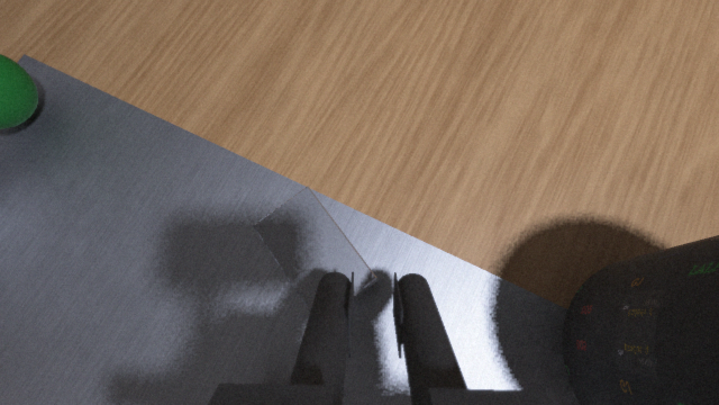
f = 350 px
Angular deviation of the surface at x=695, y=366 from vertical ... 1 degree
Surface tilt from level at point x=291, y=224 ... 0 degrees
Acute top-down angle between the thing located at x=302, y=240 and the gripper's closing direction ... 52 degrees
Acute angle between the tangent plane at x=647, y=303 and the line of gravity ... 1 degree
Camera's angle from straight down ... 18 degrees
